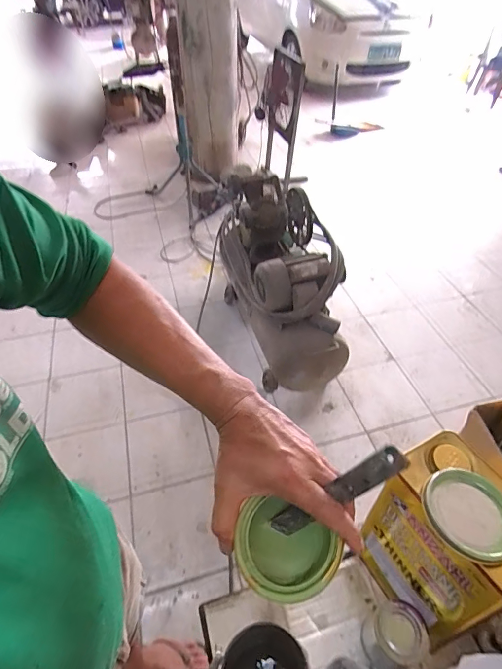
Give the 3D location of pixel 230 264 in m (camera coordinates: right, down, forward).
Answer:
(-0.098, -0.330, 1.827)

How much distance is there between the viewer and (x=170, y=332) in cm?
40.0

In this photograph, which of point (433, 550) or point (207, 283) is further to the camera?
point (207, 283)

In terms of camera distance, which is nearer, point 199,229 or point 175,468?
point 175,468

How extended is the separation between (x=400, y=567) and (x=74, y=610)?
0.406 meters

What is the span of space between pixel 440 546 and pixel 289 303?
1.010 metres

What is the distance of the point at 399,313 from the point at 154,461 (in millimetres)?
1394

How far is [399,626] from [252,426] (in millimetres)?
358

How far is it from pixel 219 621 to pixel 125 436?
1.097m

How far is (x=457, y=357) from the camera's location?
183.4 cm

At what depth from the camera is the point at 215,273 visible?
2416 mm

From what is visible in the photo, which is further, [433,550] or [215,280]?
[215,280]

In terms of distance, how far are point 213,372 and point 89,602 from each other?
0.679 feet

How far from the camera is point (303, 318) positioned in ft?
4.501

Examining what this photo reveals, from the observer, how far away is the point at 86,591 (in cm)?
31.0

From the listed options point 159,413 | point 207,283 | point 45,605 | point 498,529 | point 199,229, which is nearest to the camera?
point 45,605

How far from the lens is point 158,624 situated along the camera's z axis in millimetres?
1152

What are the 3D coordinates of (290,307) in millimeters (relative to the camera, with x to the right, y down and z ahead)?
(137, -97, 1382)

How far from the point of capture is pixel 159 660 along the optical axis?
1.027m

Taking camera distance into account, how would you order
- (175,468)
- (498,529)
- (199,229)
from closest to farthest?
(498,529) < (175,468) < (199,229)

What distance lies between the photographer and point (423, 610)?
1.680ft

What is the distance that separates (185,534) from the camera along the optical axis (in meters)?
1.322

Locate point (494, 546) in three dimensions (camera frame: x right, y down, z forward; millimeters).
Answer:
(241, 210, 396)
